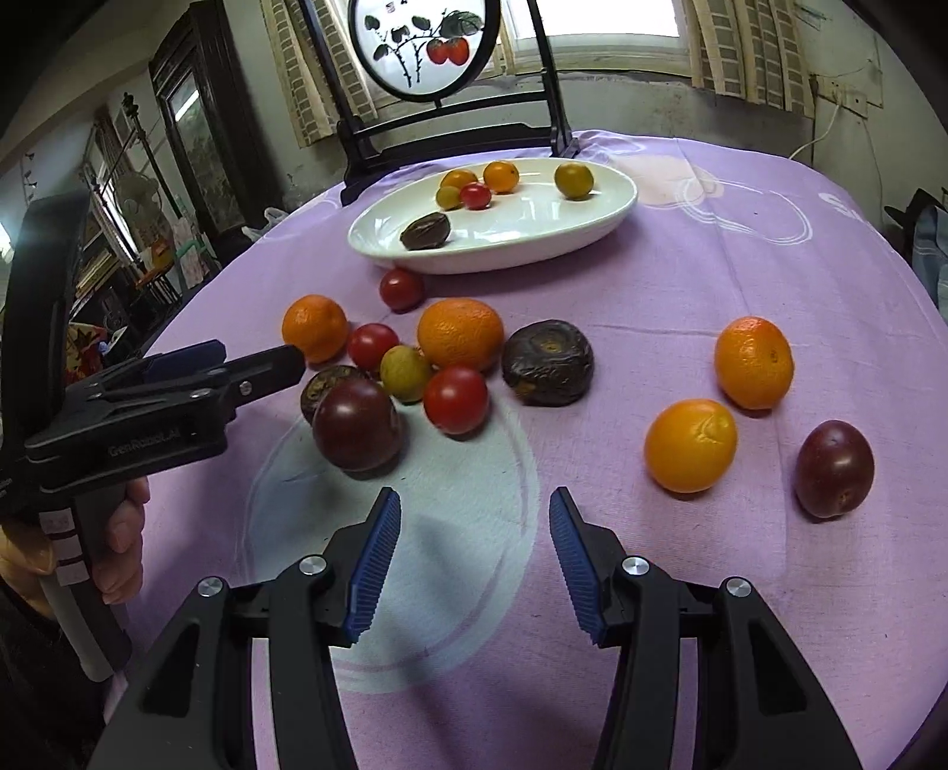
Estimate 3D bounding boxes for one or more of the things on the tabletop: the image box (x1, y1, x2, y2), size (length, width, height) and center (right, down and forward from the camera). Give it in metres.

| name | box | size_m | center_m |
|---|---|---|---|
| black wrinkled dried fruit | [501, 320, 594, 406] | [0.041, 0.038, 0.020] | [0.035, -0.008, 0.169] |

